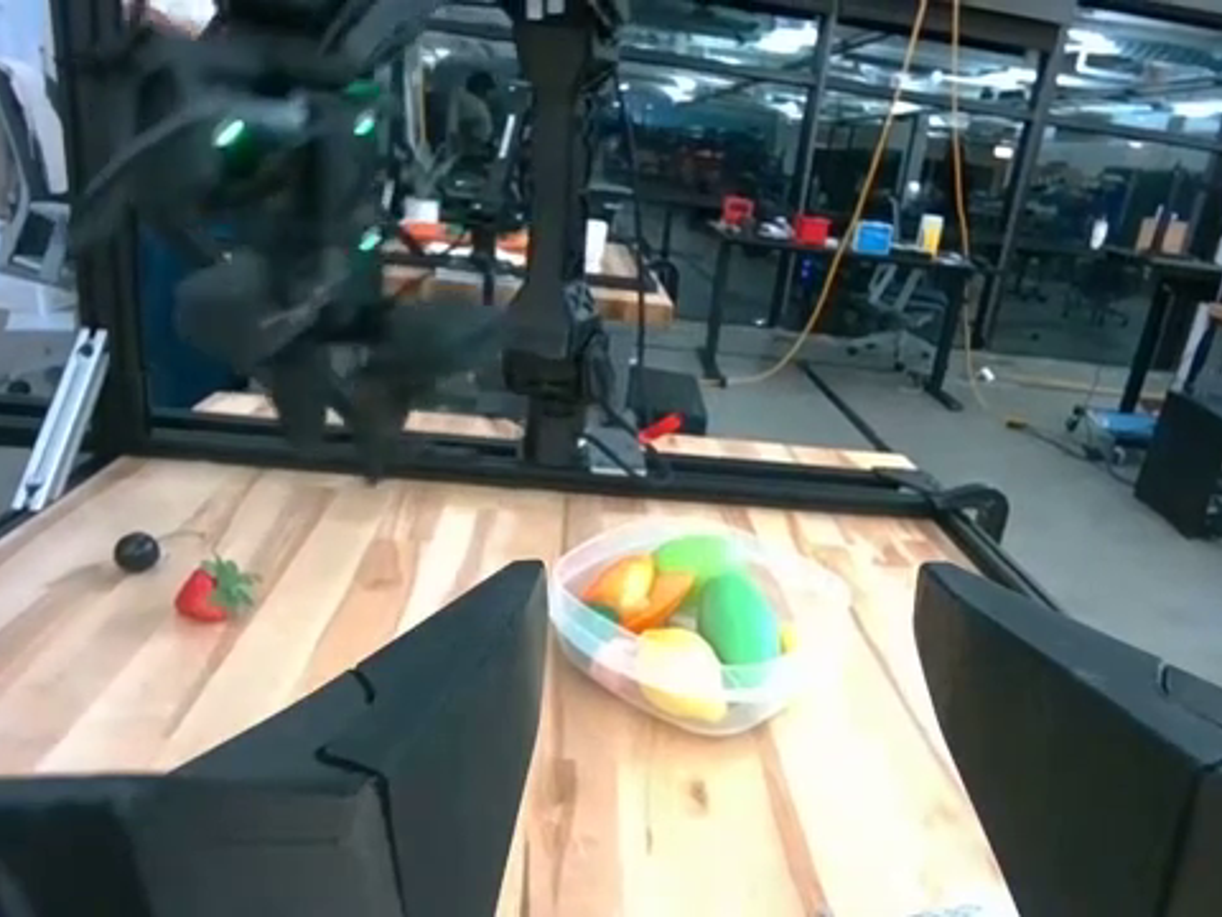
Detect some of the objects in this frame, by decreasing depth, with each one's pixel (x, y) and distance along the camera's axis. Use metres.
- office chair: [894, 306], 4.643 m
- blue container: [871, 238], 4.191 m
- red cup: [813, 230], 4.132 m
- clear plastic bowl: [803, 594], 0.552 m
- green toy vegetable: [706, 556], 0.537 m
- black round fruit: [136, 551], 0.519 m
- orange toy vegetable: [627, 584], 0.511 m
- orange toy vegetable: [668, 592], 0.506 m
- red strawberry: [217, 589], 0.485 m
- green toy vegetable: [737, 617], 0.474 m
- yellow toy fruit: [678, 671], 0.435 m

